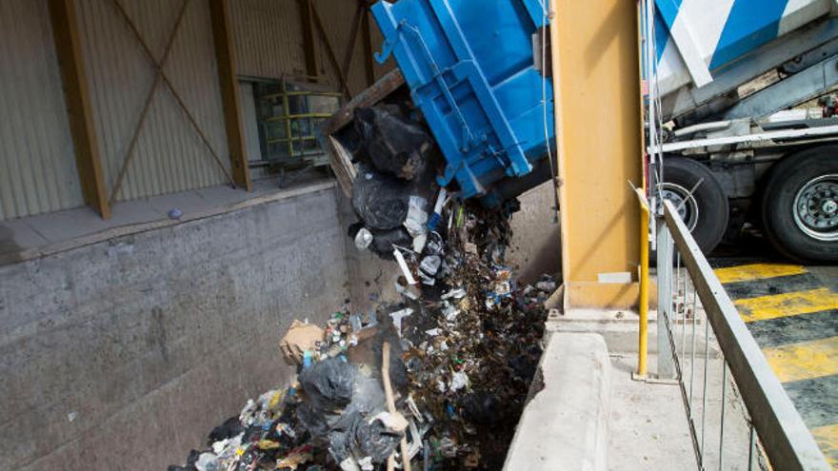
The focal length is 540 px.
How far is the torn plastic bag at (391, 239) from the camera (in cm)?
392.4
